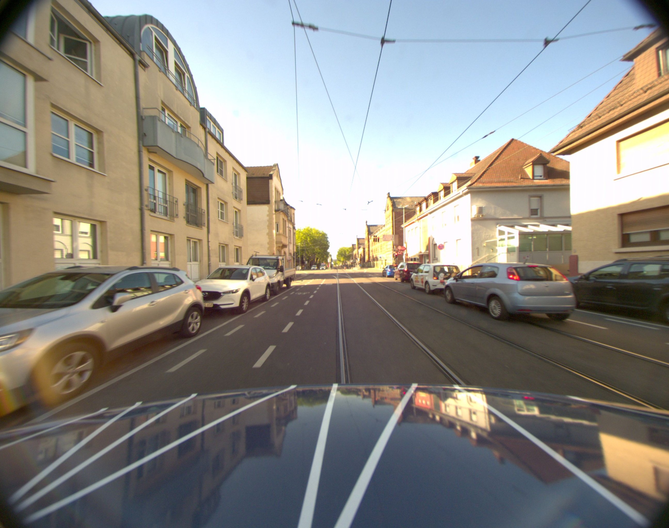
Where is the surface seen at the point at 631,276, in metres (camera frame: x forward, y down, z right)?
(6.23, 0.27, 7.84)

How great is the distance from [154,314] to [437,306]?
26.7ft

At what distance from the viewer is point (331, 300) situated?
10.7 m

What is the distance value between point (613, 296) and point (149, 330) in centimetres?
1124

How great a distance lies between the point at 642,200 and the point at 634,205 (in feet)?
0.90

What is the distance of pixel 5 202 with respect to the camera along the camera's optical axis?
4988 millimetres

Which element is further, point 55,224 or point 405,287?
point 405,287

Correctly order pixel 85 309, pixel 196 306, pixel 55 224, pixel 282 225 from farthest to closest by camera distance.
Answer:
1. pixel 282 225
2. pixel 55 224
3. pixel 196 306
4. pixel 85 309

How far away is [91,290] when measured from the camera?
11.8 feet

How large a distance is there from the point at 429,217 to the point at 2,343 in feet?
100

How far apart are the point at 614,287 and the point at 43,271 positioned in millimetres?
14695

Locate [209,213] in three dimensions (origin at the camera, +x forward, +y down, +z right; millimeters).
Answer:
(13073, -2929, -7015)

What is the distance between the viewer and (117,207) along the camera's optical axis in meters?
7.55

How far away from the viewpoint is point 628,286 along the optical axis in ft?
20.2

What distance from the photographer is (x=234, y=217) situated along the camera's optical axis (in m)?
16.6

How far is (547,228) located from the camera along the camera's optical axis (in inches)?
781

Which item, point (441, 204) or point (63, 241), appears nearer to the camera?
point (63, 241)

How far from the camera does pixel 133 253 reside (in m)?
8.11

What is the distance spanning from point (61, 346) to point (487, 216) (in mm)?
23864

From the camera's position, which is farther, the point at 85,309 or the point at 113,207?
the point at 113,207

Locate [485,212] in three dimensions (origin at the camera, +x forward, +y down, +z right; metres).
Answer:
(19.17, -4.38, 12.24)

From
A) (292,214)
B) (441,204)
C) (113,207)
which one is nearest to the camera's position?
(113,207)

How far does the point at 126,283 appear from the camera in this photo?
3993mm
